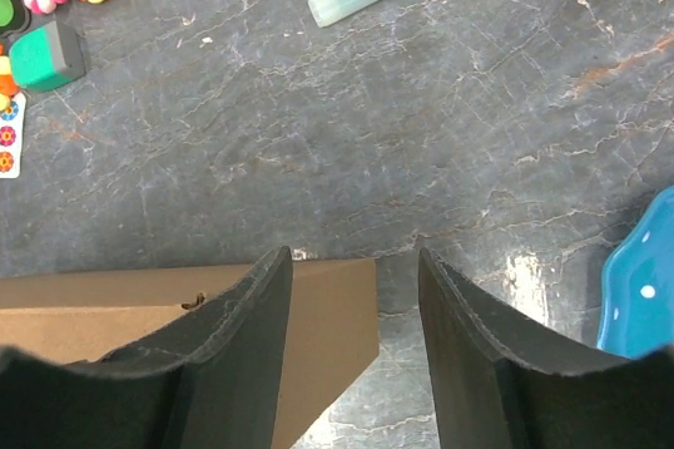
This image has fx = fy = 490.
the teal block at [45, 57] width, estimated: 55 mm
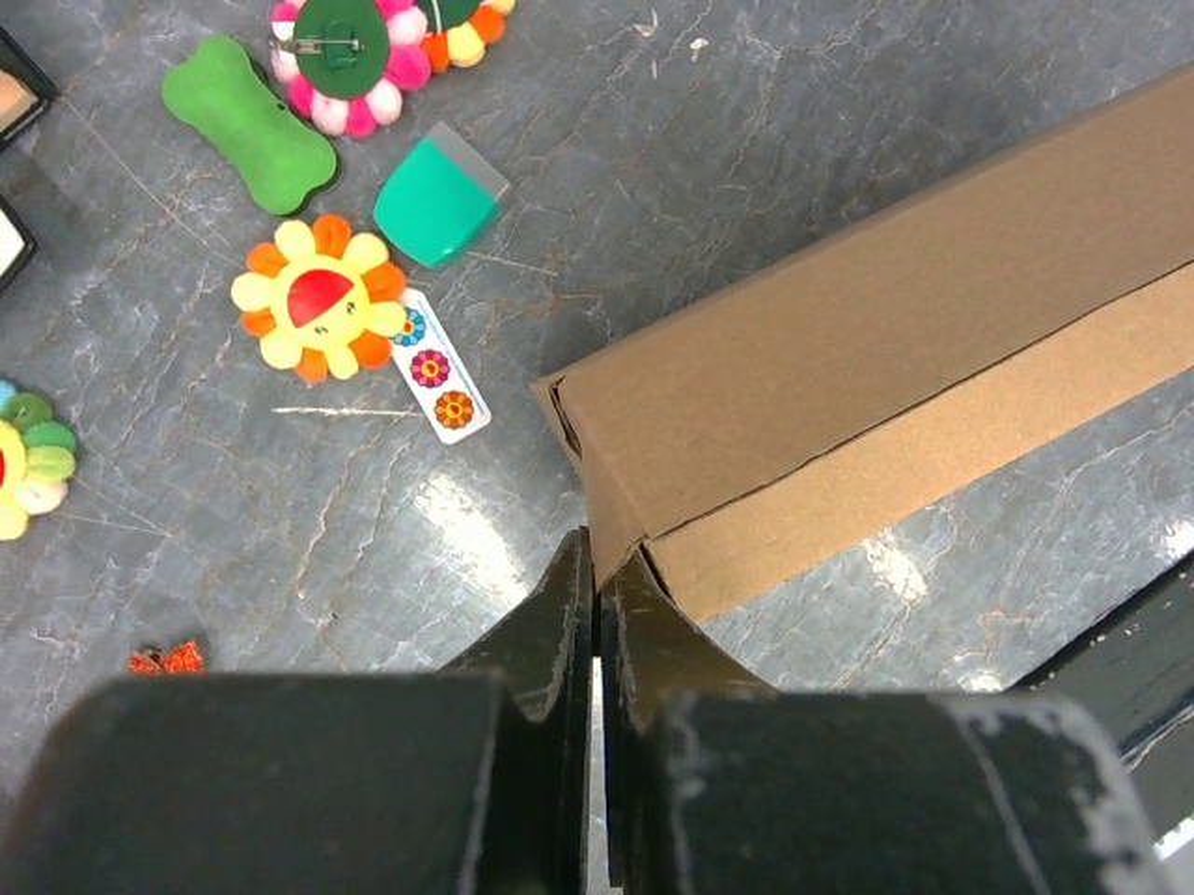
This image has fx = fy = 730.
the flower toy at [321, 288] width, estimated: 64 mm
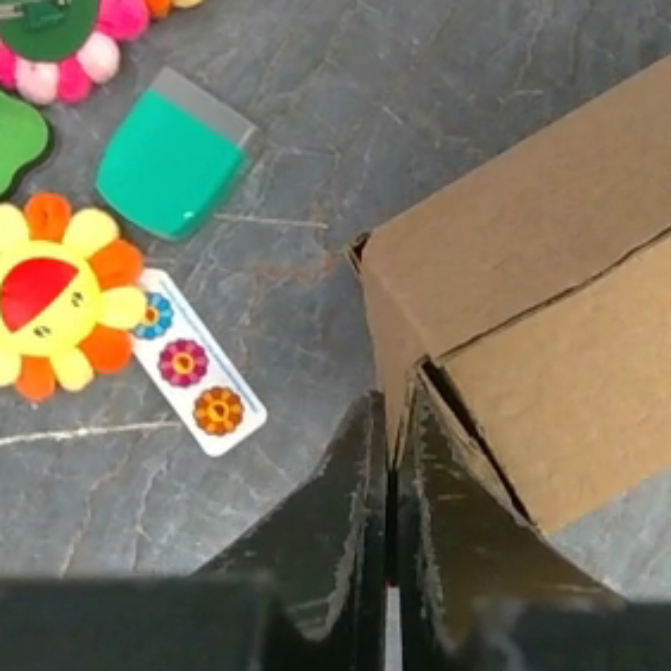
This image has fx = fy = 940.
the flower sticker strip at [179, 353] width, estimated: 27 mm
